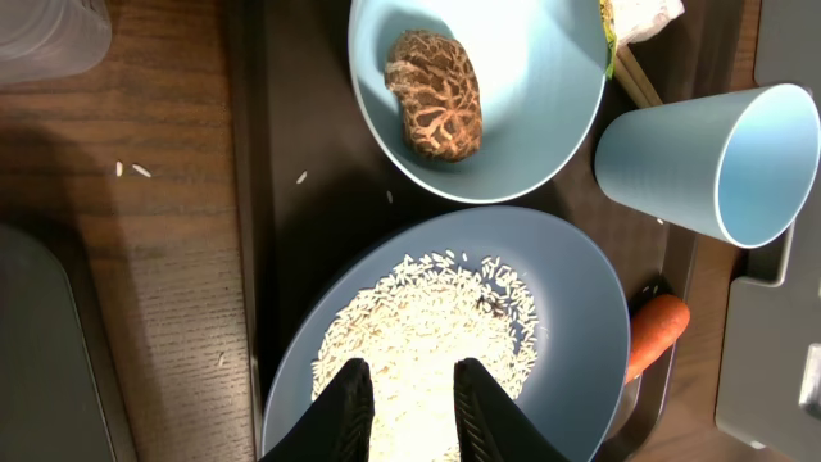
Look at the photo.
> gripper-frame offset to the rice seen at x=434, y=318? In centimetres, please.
Using the gripper's own axes, the move from the fingertips to the rice seen at x=434, y=318 is 1.2 centimetres right, 7.7 centimetres down and 12.1 centimetres forward.
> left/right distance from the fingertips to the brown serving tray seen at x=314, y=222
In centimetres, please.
4.7 centimetres left to line up with the brown serving tray seen at x=314, y=222.
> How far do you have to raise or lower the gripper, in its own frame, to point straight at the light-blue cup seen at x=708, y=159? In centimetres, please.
The gripper's vertical error to the light-blue cup seen at x=708, y=159, expressed in its own frame, is 2.1 centimetres up.
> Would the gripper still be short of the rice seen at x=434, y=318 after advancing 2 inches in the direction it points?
yes
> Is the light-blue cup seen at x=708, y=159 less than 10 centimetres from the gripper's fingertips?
no
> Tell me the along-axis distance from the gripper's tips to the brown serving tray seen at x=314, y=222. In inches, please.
Roughly 4.4 inches.
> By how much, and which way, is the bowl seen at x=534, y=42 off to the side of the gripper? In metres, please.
0.061 metres right.
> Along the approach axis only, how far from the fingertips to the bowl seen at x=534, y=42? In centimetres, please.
Close to 15.9 centimetres.
